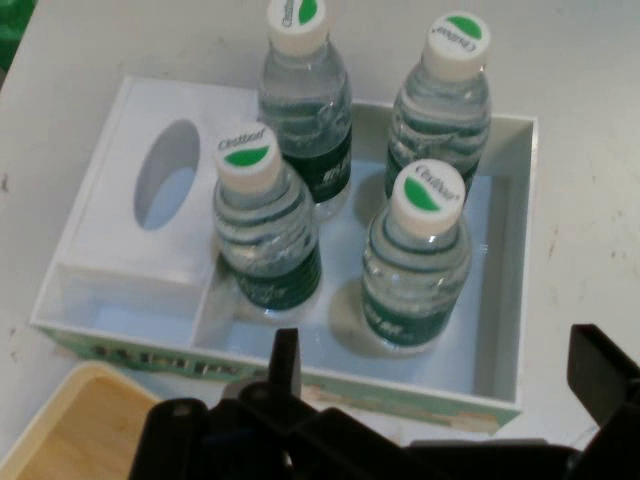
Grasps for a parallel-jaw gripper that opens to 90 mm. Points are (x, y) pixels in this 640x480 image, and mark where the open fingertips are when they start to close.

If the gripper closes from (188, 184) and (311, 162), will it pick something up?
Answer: Yes

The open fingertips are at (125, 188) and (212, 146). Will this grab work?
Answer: No

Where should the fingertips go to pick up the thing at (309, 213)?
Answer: [[207, 230], [305, 143]]

